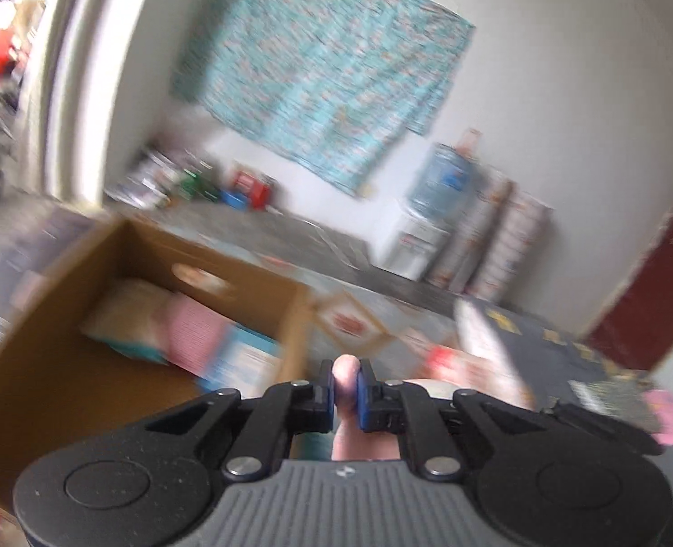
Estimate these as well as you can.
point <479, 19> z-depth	1305 mm.
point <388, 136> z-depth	1669 mm.
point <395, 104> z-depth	1578 mm.
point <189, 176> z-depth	1544 mm.
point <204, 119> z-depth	1576 mm.
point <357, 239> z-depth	1974 mm.
